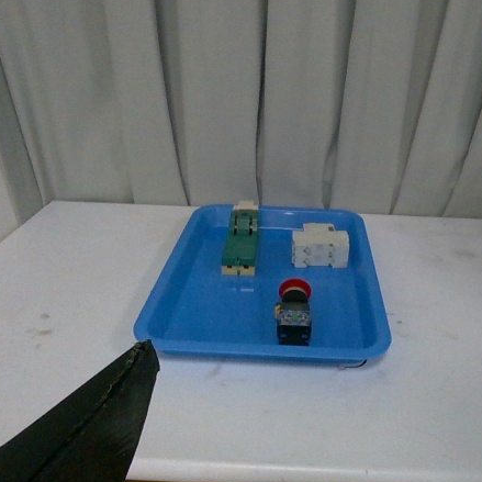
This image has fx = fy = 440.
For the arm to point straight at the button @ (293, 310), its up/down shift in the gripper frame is 0.215 m down.
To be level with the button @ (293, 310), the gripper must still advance 0.297 m.
